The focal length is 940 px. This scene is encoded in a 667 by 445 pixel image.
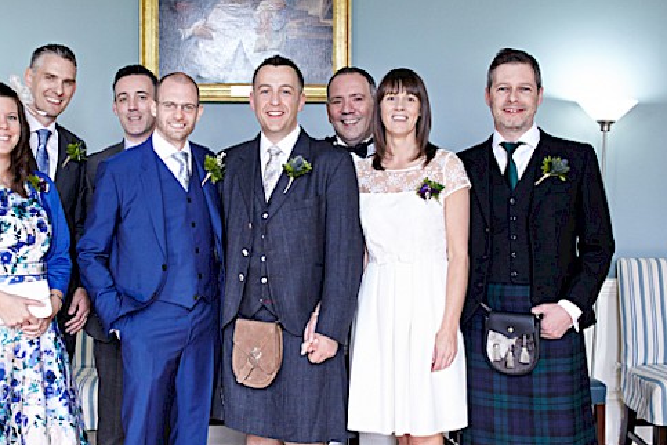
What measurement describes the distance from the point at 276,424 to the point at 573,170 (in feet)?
4.06

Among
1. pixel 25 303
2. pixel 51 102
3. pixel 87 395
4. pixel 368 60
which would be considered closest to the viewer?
pixel 25 303

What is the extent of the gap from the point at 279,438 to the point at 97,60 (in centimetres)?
268

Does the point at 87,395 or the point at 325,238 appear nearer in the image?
the point at 325,238

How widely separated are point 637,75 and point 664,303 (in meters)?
1.23

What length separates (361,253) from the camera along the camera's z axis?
9.58 feet

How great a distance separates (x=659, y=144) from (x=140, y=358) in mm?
3431

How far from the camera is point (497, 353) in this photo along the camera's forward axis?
303 cm

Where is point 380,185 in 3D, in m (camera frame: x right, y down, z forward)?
(0.15, -0.12, 3.01)

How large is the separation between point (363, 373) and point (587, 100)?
8.21ft

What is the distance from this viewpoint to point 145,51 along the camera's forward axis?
15.8ft

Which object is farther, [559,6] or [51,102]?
[559,6]

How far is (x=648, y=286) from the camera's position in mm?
5077

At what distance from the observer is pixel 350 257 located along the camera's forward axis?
2.90 m

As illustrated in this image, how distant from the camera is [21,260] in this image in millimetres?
2835

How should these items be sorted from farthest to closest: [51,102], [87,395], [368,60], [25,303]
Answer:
1. [368,60]
2. [87,395]
3. [51,102]
4. [25,303]

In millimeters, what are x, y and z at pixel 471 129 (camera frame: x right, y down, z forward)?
(730, -497, 5116)

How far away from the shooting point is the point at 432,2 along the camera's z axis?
200 inches

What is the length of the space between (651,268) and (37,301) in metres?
3.43

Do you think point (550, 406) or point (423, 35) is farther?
point (423, 35)

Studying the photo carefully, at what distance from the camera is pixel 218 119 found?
4.92 m

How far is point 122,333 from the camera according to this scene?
9.79ft

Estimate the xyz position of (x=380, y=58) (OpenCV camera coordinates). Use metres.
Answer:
(0.24, -0.87, 5.04)
